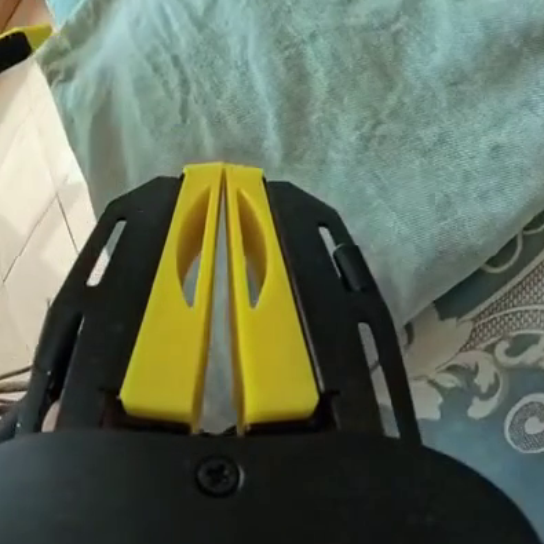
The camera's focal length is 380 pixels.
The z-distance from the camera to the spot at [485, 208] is 18.0 cm.
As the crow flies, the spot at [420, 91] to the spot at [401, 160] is 4.2 cm.
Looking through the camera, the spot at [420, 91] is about 18.9 cm away.
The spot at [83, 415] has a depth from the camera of 6.0 cm.
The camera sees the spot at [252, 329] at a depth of 7.6 cm.
